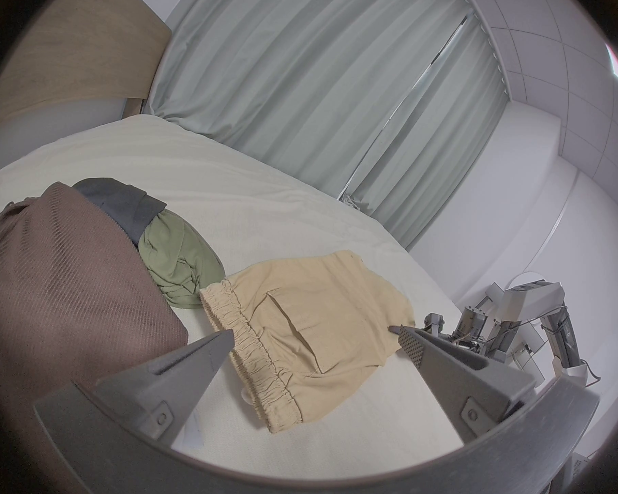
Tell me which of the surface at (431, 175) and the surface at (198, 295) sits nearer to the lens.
The surface at (198, 295)
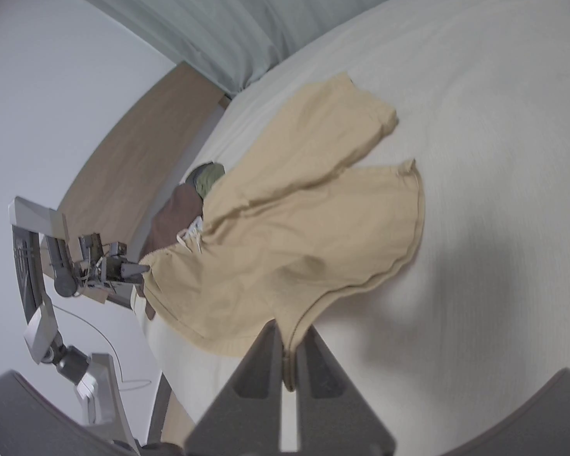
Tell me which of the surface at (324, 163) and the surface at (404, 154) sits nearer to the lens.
The surface at (404, 154)
